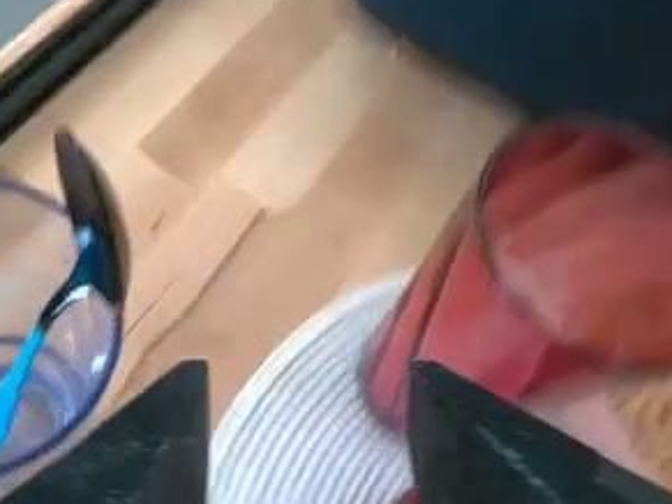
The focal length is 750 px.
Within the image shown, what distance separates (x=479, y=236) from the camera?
0.233 meters

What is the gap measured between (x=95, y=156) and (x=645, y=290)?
269mm

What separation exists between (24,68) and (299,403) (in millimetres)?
225

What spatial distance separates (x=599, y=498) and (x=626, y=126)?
42.9cm

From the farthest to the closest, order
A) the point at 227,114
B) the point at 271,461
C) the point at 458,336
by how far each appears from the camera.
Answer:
the point at 227,114, the point at 271,461, the point at 458,336

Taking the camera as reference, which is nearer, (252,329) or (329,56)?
(252,329)

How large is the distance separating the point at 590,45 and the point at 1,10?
1.323m

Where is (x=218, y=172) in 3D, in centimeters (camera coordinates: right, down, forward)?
(-6.5, -4.3, 40.5)

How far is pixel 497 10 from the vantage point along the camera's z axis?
434 millimetres

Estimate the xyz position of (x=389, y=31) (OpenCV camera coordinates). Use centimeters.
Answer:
(3.2, -14.1, 48.7)

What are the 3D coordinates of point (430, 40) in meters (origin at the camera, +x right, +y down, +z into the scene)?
(0.056, -0.129, 0.468)

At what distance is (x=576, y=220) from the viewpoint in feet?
0.935

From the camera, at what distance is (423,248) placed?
422 millimetres

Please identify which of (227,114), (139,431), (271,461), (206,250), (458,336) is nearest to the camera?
(139,431)

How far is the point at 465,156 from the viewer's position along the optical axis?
46.1 centimetres

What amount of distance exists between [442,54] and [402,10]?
0.037m

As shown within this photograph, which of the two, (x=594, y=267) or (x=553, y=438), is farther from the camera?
(x=594, y=267)

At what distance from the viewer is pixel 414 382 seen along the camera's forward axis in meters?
0.103

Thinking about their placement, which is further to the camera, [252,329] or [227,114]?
[227,114]

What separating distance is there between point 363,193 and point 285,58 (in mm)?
99

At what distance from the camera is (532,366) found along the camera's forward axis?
0.798ft

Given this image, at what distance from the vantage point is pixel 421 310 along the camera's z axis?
295 millimetres

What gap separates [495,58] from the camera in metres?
0.459
